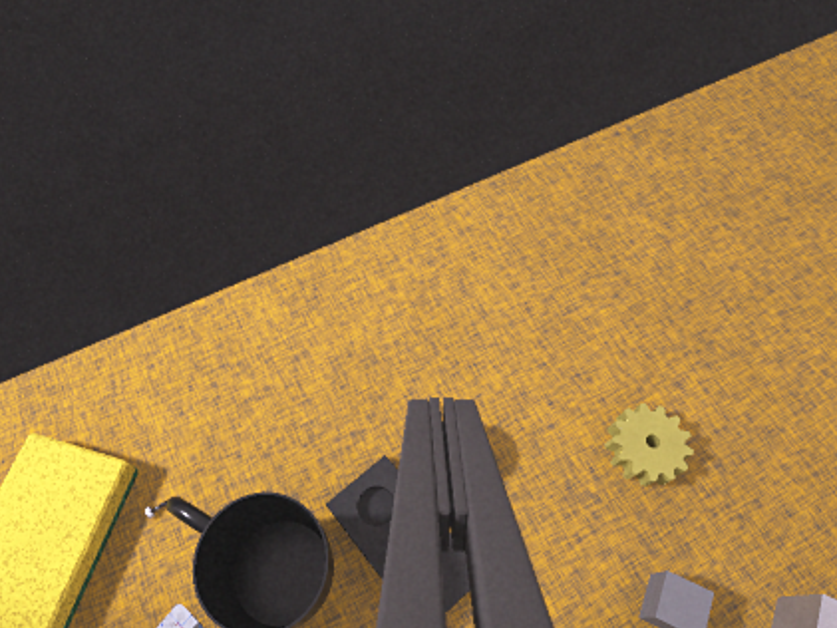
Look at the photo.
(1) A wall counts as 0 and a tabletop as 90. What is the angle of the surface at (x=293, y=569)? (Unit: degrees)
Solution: 90
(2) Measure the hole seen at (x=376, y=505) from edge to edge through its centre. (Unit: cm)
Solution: 2.5
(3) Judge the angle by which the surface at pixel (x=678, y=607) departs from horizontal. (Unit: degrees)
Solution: 0
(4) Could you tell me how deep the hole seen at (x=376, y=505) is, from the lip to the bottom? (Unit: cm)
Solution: 0.8
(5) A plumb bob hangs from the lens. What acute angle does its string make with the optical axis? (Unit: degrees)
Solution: 26
